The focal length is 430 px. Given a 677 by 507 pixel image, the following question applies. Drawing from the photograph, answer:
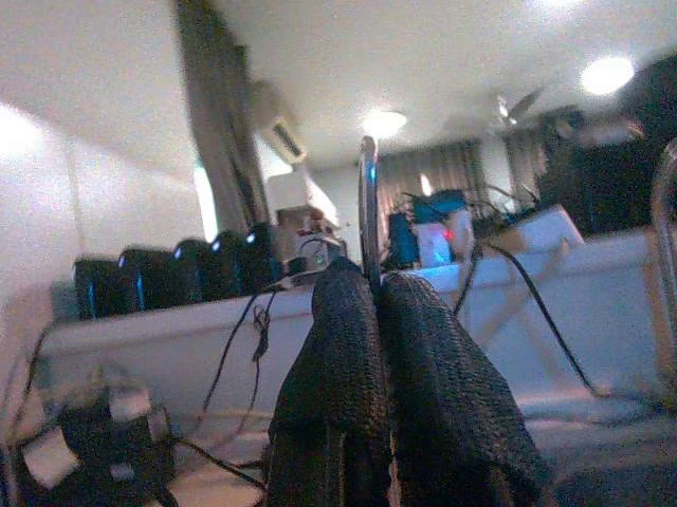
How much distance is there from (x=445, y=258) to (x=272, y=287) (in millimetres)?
266

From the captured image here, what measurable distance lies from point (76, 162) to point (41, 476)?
0.61m

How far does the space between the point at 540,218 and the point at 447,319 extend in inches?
21.28

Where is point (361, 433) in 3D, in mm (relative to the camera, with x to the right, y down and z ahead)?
(3, 24, 57)

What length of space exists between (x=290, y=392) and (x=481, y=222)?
24.52 inches

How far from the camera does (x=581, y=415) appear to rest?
0.56 metres

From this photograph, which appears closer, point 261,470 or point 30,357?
point 261,470

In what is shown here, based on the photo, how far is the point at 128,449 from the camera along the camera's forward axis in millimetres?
558

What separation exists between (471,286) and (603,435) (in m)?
0.24

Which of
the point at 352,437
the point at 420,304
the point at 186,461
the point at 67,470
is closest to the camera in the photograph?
the point at 352,437

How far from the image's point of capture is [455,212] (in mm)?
618

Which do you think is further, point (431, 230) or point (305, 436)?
point (431, 230)

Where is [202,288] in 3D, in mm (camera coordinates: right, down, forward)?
(-236, 60, 719)

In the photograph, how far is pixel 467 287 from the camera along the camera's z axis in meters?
0.57

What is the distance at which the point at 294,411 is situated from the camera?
62mm

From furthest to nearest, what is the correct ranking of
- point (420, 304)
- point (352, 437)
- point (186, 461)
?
point (186, 461) > point (420, 304) > point (352, 437)

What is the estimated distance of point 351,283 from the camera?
8.6 cm

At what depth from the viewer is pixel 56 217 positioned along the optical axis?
789mm

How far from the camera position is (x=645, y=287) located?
570mm

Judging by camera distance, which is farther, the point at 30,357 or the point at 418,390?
the point at 30,357

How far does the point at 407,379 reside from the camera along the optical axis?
2.66 inches

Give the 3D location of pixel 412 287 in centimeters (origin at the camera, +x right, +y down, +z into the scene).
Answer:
(1.4, 0.7, 8.7)

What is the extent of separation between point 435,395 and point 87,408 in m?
0.67
